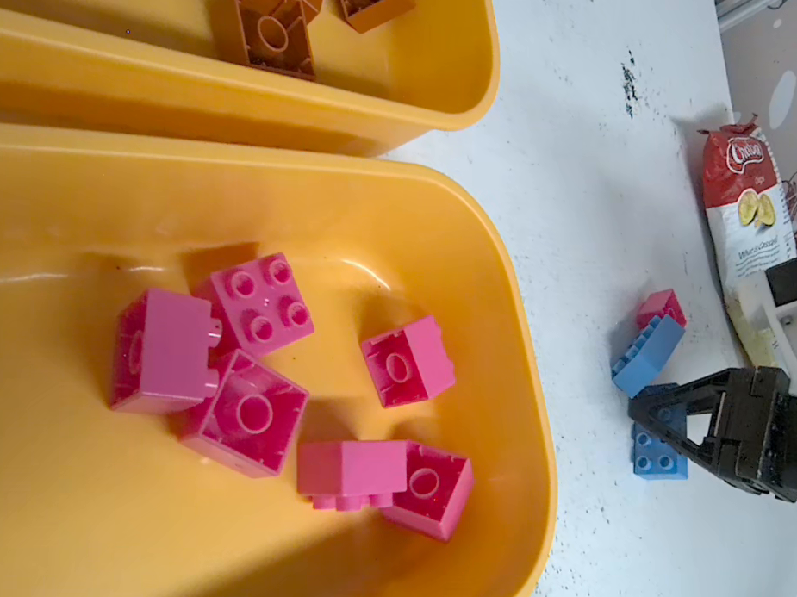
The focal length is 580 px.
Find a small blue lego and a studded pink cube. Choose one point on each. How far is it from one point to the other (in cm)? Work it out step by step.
Small blue lego: at (654, 345), depth ≈ 42.8 cm
Studded pink cube: at (407, 359), depth ≈ 25.4 cm
Difference across the image ≈ 17.3 cm
Depth difference = 42.8 - 25.4 = 17.4 cm
Straight-line distance = √(difference across the image² + depth difference²) = √(17.3² + 17.4²) = 24.5 cm
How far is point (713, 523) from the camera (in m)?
0.512
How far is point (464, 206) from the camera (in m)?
0.236
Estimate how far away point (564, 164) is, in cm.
42.4
